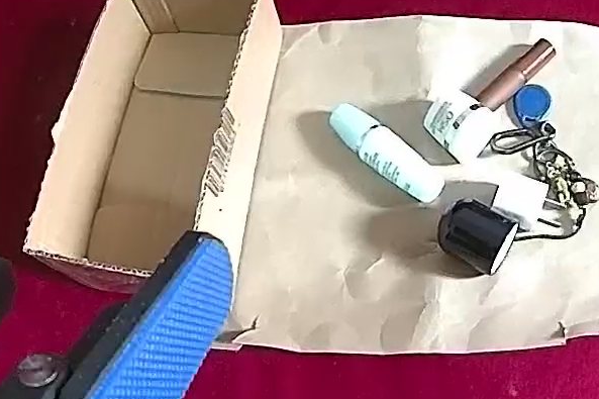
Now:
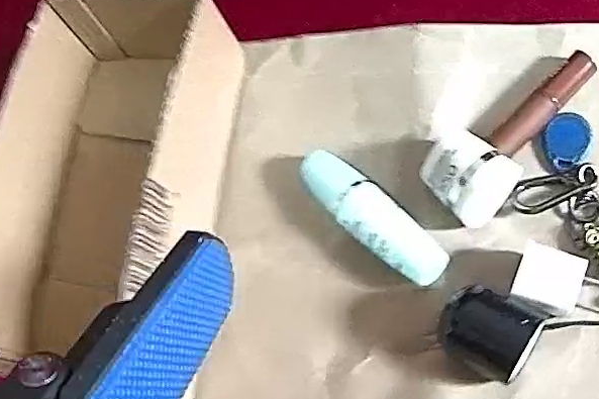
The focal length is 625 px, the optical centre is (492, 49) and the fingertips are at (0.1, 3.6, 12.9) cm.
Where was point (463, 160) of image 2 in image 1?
[456, 109]
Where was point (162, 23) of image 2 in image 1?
[219, 3]
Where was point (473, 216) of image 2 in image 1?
[462, 154]
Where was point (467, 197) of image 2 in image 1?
[458, 138]
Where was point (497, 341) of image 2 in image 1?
[484, 234]
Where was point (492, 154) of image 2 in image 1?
[478, 106]
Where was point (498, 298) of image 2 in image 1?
[484, 207]
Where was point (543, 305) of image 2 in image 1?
[516, 217]
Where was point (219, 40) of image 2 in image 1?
[271, 19]
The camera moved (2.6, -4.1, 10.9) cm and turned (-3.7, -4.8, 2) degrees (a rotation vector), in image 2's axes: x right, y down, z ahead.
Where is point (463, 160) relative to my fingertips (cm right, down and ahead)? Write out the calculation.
In image 1: (456, 109)
Lens distortion: small
With the camera's turn undone = (456, 109) rotated by (3.7, 4.8, -2) degrees = (510, 69)
Disparity in y = 69 - 160 = -91 px
Pixels from centre = 69 - 49 = 20 px
Depth = (focal length × move down - pixels from centre × move ahead) / disparity = (625 × (-4.1) - 20 × 10.9) / (-91) = (-2562.5 - 218) / (-91) = -2780.5 / (-91) = 30.6 cm
Right of the camera = (x - centre x) × depth / focal length = (463 - 492) × 30.6 / 625 = -1.4 cm
Down from the camera = (y - centre y) × depth / focal length = (160 - 49) × 30.6 / 625 = 5.4 cm
From the fingertips = (right, down, depth) - fingertips = (-1.4, 5.4, 30.6) - (0.1, 3.6, 12.9) = (-1.5, 1.8, 17.7) cm
Is that point where the fingertips would close? no
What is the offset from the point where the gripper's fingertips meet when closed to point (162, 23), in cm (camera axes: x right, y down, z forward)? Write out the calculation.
In image 1: (219, 3)
Lens distortion: too large to triangulate
Estimated depth ≈ 31.5 cm
Right of the camera ≈ -18.6 cm
Down from the camera ≈ -1.4 cm
From the fingertips = (right, down, depth) - fingertips = (-18.6, -1.4, 31.5) - (0.1, 3.6, 12.9) = (-18.7, -5.0, 18.6) cm
Is that point where the fingertips would close? no
